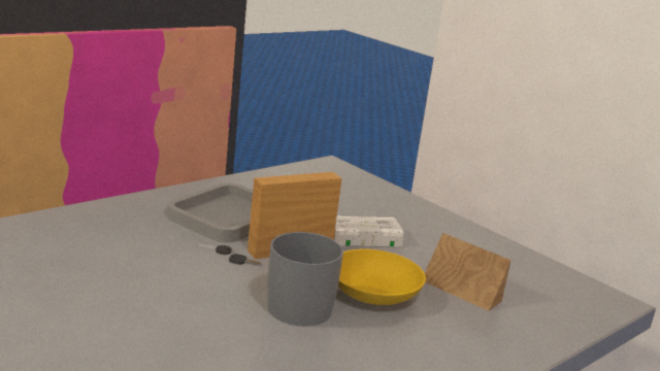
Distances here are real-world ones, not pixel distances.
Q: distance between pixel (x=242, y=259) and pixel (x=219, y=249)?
3.4 centimetres.
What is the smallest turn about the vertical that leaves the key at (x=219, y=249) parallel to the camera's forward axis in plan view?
81 deg.
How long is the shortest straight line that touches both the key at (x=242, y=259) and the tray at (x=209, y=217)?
3.5 centimetres.
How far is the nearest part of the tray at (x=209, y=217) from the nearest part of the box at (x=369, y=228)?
5.9 centimetres.
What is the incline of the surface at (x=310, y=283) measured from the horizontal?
89 deg.
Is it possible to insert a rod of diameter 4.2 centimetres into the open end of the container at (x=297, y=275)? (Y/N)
Y.
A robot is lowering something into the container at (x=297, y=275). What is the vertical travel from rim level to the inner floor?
6.5 centimetres.
